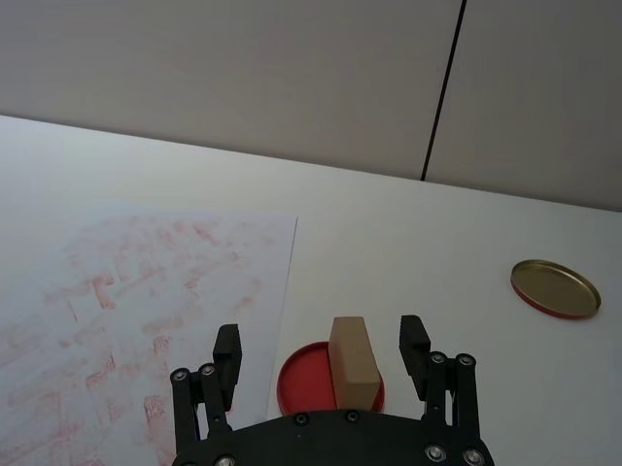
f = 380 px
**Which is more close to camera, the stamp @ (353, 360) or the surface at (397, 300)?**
the stamp @ (353, 360)

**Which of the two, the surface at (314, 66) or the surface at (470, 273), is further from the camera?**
the surface at (314, 66)

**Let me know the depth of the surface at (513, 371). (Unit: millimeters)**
252 millimeters

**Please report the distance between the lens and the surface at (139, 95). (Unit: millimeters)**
499 millimeters

